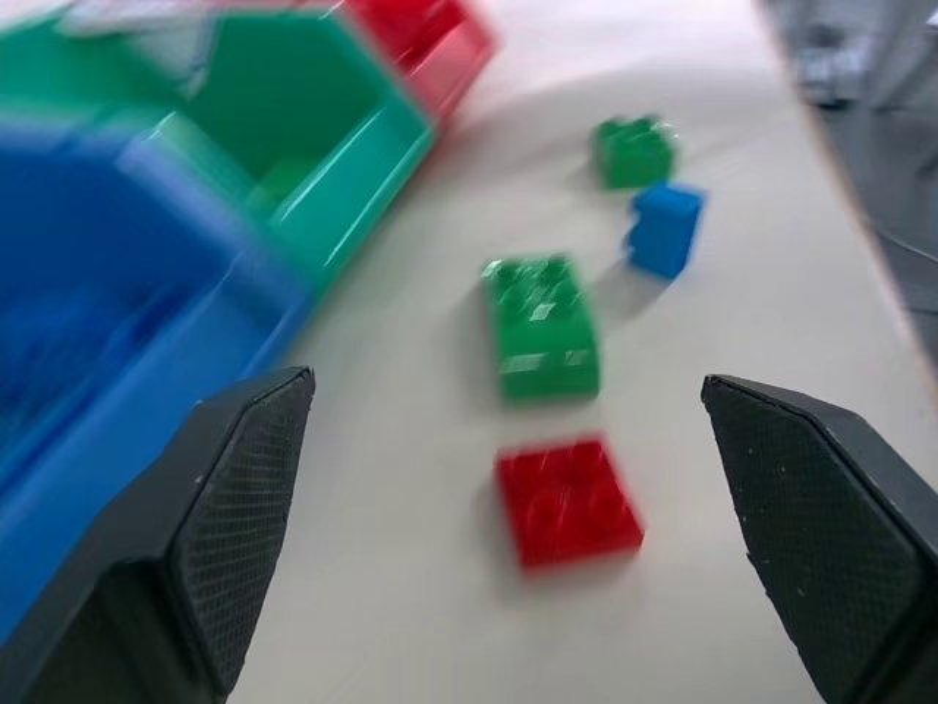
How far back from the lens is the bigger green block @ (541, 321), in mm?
191
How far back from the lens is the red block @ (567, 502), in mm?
151
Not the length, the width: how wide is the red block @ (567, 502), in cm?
3
